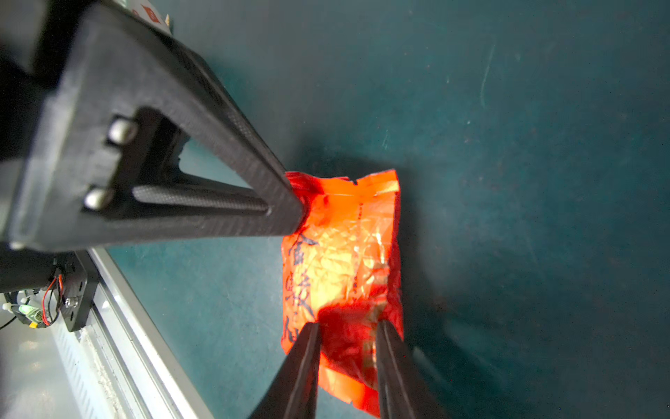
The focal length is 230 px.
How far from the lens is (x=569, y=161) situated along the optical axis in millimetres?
90

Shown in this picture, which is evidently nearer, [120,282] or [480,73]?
[480,73]

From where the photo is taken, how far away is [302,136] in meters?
0.153

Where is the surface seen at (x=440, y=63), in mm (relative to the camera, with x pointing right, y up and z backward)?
(50, 66, -117)

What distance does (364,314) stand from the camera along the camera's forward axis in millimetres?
90

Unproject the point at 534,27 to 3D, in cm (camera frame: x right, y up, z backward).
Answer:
(8.4, 7.1, -10.0)

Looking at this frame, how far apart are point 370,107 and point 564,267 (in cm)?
10.9

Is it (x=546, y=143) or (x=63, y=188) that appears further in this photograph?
(x=546, y=143)

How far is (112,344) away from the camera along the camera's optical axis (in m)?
0.236

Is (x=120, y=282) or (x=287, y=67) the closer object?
(x=287, y=67)

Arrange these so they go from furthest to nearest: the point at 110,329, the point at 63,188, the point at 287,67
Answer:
the point at 110,329
the point at 287,67
the point at 63,188

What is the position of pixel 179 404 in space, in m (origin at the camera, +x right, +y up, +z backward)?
(-0.121, -0.141, -0.178)

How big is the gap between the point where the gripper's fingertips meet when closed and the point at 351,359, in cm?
0.8

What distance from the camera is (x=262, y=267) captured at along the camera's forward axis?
15.6 cm

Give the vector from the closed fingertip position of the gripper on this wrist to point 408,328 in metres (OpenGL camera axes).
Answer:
(0.032, -0.003, -0.015)

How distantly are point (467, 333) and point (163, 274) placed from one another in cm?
23.9

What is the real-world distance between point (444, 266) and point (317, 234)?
59 mm

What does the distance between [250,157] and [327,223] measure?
3.9 cm

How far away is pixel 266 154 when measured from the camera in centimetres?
9.6

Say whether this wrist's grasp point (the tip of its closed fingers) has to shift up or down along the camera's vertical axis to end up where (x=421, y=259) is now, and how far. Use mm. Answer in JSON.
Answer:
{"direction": "up", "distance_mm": 27}

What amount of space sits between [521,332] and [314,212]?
9.4cm

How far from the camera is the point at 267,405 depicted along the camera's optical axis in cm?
6.5

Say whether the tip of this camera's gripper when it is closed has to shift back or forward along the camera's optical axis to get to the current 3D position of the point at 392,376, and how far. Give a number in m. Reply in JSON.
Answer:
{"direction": "back", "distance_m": 0.026}

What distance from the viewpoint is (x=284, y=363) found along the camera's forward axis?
78mm

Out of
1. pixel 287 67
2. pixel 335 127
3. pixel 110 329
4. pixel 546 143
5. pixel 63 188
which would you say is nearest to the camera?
pixel 63 188

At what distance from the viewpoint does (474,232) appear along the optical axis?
10.2 centimetres
